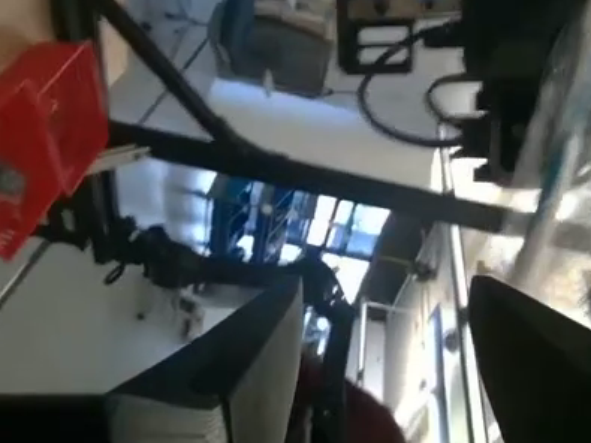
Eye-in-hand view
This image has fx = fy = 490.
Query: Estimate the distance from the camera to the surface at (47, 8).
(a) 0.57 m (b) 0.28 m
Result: a
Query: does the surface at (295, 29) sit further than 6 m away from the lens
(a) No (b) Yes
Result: a
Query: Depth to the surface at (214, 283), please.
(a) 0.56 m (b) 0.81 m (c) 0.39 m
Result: b
